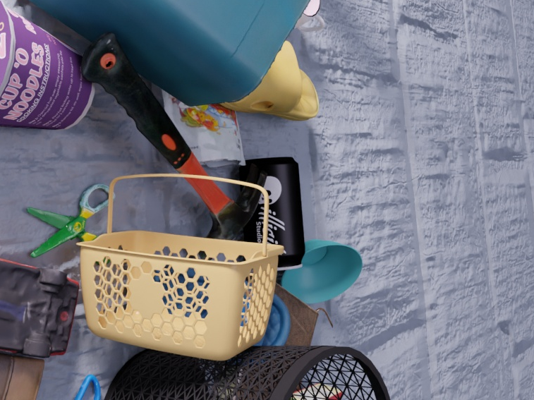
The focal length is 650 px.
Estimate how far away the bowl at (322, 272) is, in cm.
93.8
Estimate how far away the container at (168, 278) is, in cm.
65.4
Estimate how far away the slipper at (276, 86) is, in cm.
85.6
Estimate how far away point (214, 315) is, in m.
0.749
